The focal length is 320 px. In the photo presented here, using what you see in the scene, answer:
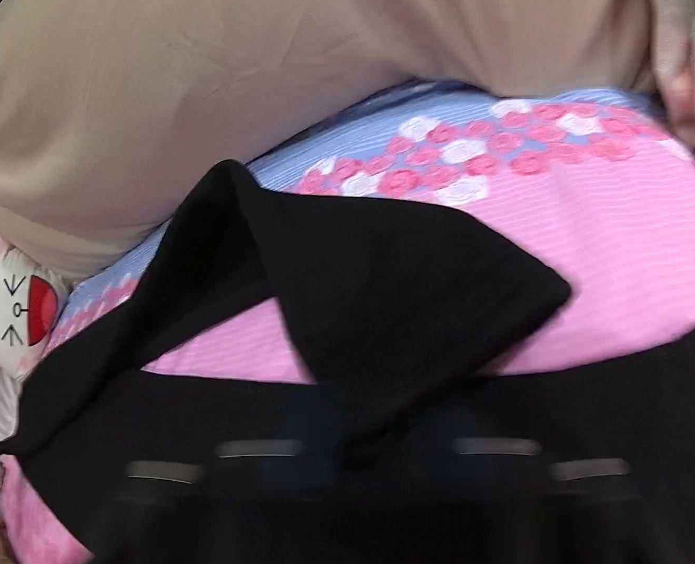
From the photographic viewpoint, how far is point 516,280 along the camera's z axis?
5.33 inches

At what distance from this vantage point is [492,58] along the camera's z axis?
0.223m

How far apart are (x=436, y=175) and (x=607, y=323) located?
154 millimetres

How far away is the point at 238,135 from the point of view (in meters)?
0.336

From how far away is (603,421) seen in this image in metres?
0.075

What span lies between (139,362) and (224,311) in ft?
0.387

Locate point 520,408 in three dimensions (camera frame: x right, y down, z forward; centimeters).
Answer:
(6.0, 4.4, 9.5)

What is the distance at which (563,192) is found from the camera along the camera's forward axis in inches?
6.04

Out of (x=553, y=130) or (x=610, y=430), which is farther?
(x=553, y=130)

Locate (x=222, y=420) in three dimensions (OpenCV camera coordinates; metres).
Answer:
(-0.067, 0.071, 0.151)

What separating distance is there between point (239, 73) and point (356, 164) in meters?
0.155

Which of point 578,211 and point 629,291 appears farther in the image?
point 578,211

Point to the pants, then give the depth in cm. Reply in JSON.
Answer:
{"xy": [375, 294], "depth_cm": 16.1}

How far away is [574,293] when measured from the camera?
0.118 metres

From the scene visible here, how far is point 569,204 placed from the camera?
147mm

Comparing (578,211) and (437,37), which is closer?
(578,211)

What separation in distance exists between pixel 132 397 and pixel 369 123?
0.343 metres

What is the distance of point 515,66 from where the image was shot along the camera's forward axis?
0.222 m
